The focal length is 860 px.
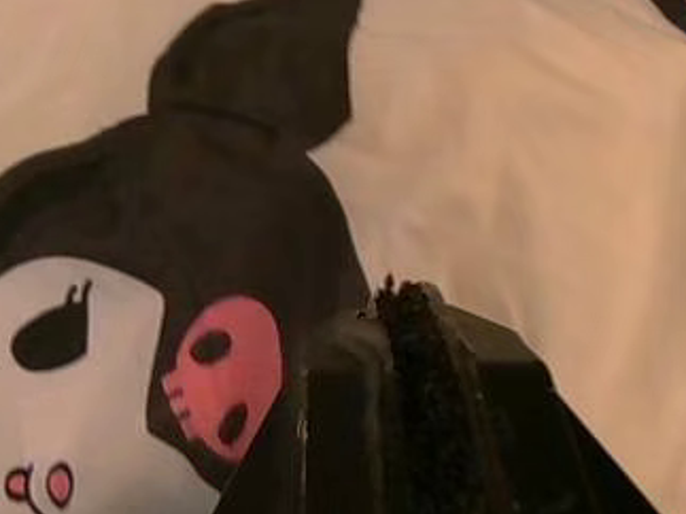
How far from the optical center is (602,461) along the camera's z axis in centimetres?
7.3

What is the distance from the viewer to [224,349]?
0.176 meters

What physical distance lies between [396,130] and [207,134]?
4.3 cm

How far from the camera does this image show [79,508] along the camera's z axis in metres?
0.184

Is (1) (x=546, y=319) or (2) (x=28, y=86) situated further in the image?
(2) (x=28, y=86)

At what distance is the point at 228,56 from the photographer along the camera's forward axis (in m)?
0.196

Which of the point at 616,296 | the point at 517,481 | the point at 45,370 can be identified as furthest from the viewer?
the point at 45,370

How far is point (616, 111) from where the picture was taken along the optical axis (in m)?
0.168

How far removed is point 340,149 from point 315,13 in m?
0.037

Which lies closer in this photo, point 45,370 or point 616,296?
point 616,296

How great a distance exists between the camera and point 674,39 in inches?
7.00

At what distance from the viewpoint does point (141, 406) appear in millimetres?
181

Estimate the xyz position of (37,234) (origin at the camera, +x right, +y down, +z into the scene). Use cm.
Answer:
(-7.0, -0.5, 19.4)

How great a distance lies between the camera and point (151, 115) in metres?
0.197

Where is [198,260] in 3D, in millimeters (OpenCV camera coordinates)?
(-31, 1, 182)

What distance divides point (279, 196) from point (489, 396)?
11.1 centimetres

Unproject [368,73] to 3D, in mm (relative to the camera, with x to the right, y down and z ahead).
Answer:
(5, -39, 182)

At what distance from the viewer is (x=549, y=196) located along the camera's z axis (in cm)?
16.5

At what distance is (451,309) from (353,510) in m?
0.036

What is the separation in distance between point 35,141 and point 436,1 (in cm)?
9.9

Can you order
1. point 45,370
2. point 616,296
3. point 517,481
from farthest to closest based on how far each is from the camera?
1. point 45,370
2. point 616,296
3. point 517,481

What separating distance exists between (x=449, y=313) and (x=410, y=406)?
0.66 inches

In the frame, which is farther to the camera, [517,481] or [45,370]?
[45,370]
